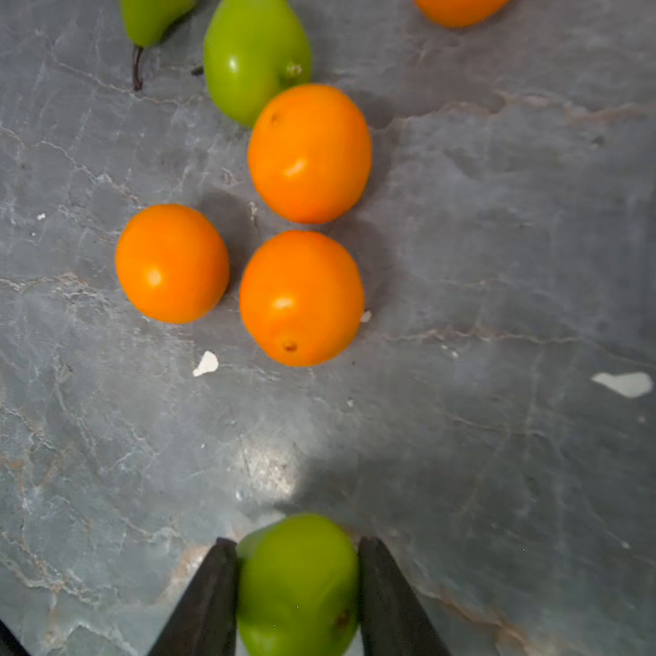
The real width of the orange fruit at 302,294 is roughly 31 mm.
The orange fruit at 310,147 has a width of 31 mm.
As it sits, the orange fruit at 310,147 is 29 mm tall.
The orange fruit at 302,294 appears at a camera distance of 90 mm.
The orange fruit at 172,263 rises 30 mm from the table.
